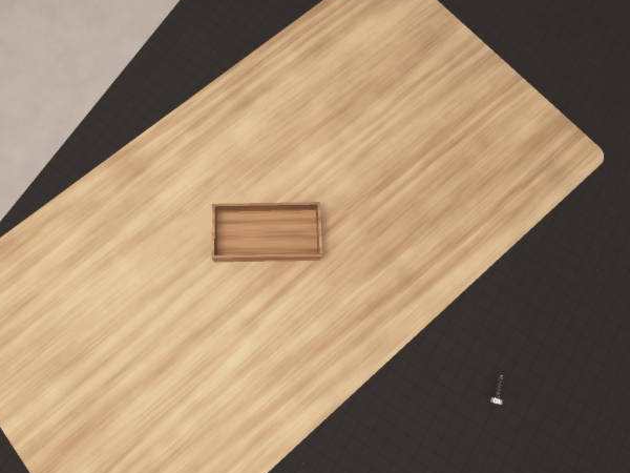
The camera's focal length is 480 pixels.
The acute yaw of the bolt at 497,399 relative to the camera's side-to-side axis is 74°.
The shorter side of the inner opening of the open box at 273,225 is 5 centimeters.
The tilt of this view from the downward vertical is 14°.
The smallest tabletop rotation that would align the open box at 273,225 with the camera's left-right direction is 2°.
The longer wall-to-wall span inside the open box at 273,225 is 10 centimeters.
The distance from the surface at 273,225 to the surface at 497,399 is 26 centimeters.
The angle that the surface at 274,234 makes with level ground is 0°.
